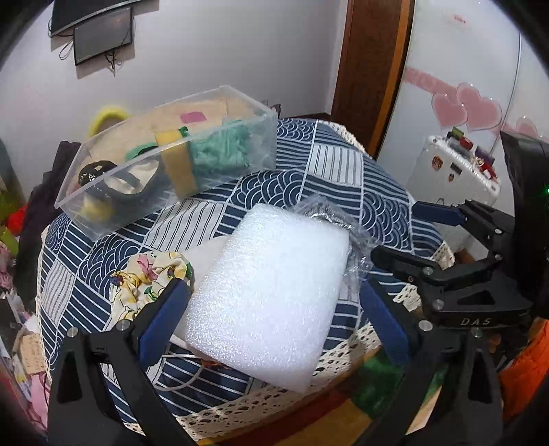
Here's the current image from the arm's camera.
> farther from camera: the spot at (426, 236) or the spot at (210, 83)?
The more distant is the spot at (210, 83).
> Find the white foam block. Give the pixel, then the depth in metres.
(275, 295), 0.11 meters
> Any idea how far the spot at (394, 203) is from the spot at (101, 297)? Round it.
~0.35 meters
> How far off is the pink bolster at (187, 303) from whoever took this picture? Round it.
There isn't a pink bolster in this view.
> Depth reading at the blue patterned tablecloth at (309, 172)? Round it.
Maybe 0.25 meters.
